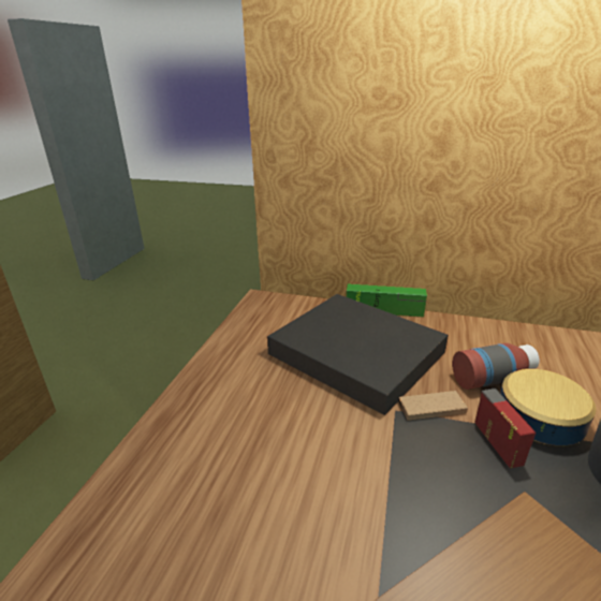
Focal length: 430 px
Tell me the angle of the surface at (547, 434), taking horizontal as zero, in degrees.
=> 90
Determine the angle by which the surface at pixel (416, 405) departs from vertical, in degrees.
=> 90
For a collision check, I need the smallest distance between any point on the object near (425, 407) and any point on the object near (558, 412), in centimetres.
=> 3
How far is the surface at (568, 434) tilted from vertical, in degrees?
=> 0
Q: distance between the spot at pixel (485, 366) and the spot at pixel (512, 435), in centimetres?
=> 10
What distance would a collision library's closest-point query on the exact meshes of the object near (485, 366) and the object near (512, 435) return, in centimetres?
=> 4
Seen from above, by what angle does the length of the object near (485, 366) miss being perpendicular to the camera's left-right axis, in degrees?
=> 76
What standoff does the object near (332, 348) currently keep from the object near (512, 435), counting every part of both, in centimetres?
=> 8
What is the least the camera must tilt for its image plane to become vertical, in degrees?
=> 29
